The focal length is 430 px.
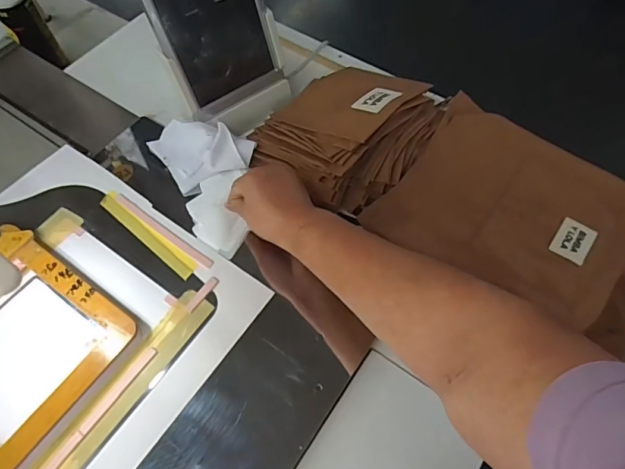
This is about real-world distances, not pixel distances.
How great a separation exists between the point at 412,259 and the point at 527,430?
16.0 centimetres

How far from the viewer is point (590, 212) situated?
0.560 meters

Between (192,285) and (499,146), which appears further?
(499,146)

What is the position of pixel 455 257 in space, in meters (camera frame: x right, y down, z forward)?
(0.180, 0.029, 0.542)

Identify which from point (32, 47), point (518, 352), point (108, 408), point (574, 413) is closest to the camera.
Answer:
point (574, 413)

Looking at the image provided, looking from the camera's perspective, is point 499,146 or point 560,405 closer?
point 560,405

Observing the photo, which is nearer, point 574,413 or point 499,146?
point 574,413

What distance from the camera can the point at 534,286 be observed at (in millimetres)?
520

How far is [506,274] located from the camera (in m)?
0.533

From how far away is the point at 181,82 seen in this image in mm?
544

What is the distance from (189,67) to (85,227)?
0.242 meters

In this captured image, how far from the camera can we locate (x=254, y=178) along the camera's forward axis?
0.462 m

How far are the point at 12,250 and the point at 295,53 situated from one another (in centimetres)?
48.5

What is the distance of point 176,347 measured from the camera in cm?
47.3

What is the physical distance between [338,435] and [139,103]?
55.2 cm

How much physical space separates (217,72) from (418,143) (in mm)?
283

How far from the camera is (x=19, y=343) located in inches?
19.24

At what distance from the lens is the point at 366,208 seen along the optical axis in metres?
0.543

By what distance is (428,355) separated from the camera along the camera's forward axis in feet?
1.056

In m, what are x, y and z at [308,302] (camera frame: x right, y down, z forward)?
(-0.005, 0.088, 0.566)

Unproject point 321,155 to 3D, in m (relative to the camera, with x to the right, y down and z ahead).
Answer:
(0.011, -0.095, 0.518)

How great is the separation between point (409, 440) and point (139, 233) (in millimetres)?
391

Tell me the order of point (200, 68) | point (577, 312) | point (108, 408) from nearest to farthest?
point (108, 408) < point (577, 312) < point (200, 68)
